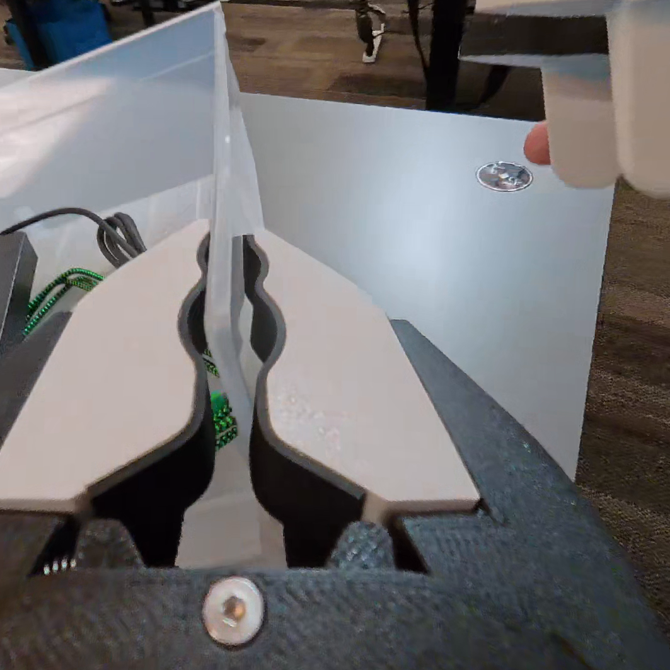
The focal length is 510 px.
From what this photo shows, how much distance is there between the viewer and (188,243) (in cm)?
10.9

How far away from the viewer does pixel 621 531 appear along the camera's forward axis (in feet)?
3.156

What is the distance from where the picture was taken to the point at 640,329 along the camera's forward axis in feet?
3.932

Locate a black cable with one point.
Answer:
[116,229]

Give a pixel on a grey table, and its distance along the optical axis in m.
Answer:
[424,250], 0.320 m

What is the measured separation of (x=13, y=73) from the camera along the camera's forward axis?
544 millimetres

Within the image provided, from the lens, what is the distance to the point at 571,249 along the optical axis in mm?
317

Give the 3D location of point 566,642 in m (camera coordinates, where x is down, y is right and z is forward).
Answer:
(0.030, 0.022, 0.061)

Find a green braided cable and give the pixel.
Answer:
(62, 289)

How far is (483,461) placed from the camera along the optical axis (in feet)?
0.250

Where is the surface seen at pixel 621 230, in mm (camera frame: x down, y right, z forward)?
(-276, 685, 1380)

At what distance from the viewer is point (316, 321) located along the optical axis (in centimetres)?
9.4

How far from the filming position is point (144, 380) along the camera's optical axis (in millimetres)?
78

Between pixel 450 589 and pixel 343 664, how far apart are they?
0.013 m

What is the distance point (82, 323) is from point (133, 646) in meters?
0.055
